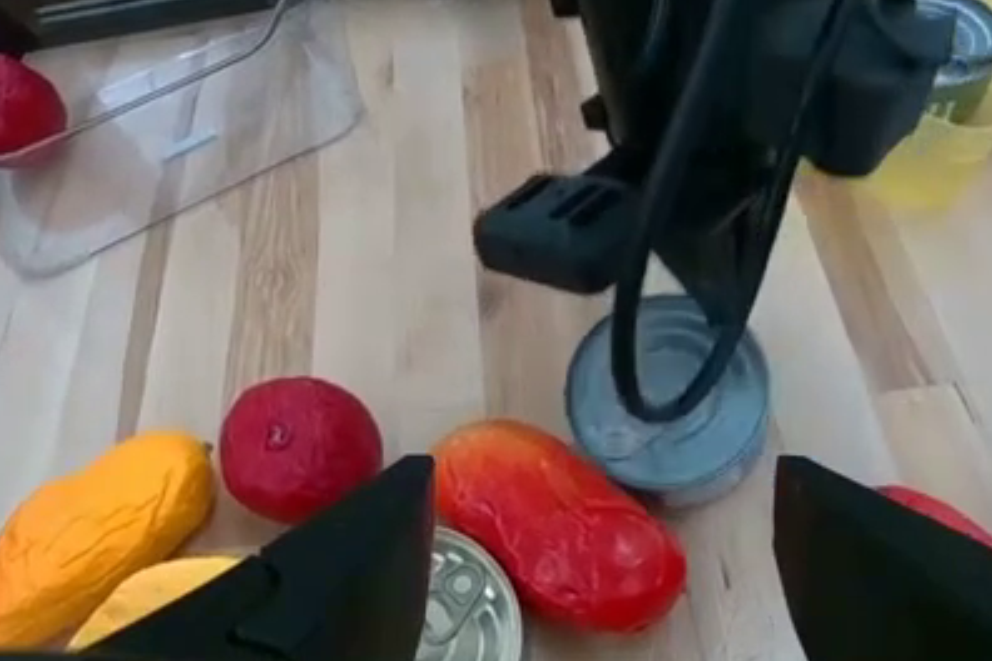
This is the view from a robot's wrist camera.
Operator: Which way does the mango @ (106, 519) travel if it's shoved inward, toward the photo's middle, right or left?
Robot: right
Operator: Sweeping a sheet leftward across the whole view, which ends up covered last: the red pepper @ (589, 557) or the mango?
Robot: the mango
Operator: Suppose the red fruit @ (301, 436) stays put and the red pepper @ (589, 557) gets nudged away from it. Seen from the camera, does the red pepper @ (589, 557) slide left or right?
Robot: right
